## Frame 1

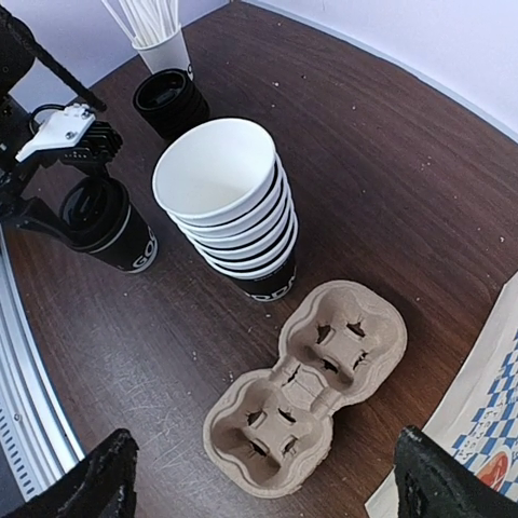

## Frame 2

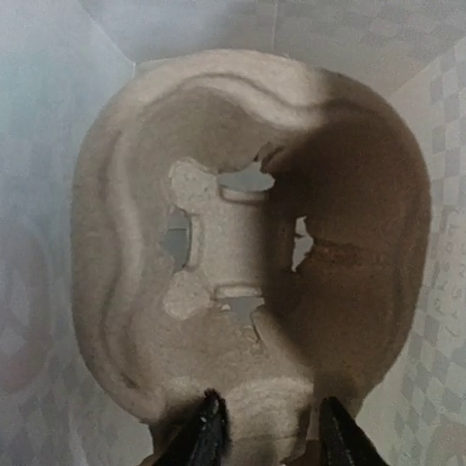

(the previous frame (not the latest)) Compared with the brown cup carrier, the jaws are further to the left in the image.
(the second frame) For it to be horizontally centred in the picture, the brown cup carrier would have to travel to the right.
